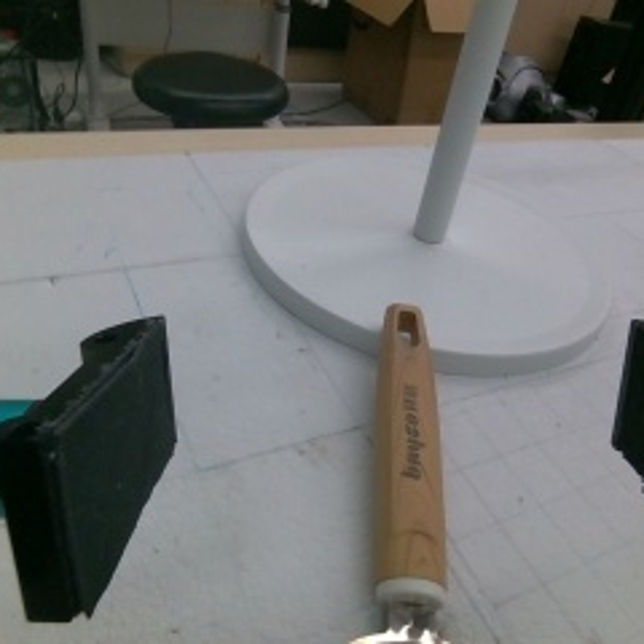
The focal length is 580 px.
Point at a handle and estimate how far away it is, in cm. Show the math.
Position in the image: (406, 438)
Endpoints: (377, 457), (438, 457)
Apparent size = 438 − 377 = 61 px
Actual size ≈ 2.0 cm
Depth = focal length × actual size ÷ apparent size = 580 × 2.0 ÷ 61 = 19.0 cm
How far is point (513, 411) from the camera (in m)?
0.241
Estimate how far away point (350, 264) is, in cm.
29.2
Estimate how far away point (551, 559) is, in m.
0.189
